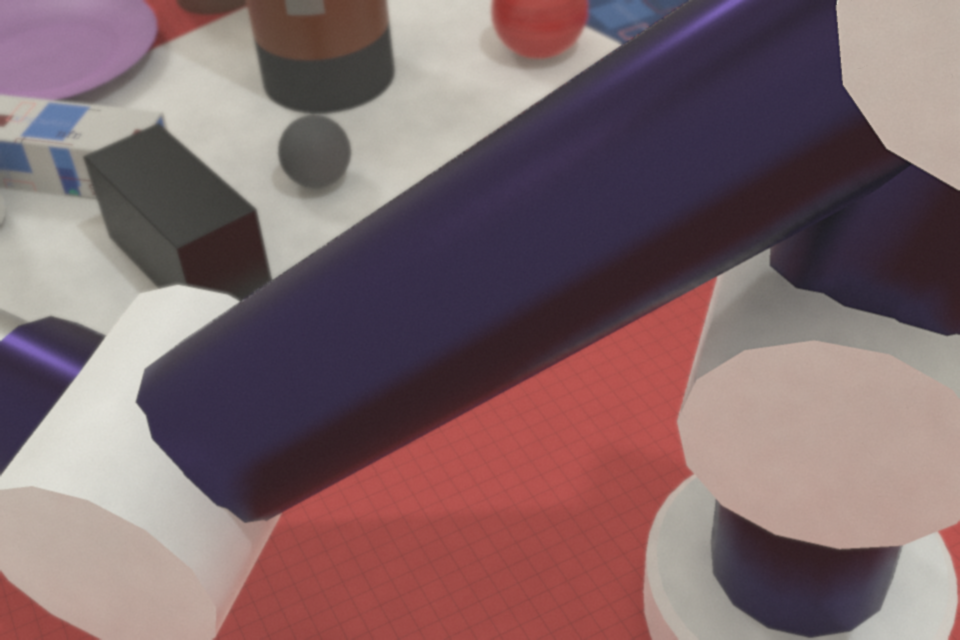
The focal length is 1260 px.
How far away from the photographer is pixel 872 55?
0.291m

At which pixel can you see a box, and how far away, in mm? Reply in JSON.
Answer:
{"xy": [177, 215], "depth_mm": 643}

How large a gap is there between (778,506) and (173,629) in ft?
0.698

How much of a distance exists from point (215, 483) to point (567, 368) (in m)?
0.254

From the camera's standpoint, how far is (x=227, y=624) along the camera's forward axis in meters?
0.535

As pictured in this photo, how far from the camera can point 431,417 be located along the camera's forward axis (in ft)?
1.294

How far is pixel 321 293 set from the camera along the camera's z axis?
0.387 meters

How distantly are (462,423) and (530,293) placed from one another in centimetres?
26.4

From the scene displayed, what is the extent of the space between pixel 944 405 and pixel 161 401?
0.809 ft

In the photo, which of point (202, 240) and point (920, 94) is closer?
point (920, 94)

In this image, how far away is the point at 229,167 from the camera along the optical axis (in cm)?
77.0

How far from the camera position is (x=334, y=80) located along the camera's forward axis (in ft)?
2.594

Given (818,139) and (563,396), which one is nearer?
(818,139)

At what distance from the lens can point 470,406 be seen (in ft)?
1.313

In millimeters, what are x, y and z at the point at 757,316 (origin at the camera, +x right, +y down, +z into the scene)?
(82, -1, 375)

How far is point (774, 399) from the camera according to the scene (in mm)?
376

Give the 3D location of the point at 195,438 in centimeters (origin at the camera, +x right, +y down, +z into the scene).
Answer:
(-9.3, 3.9, 41.4)
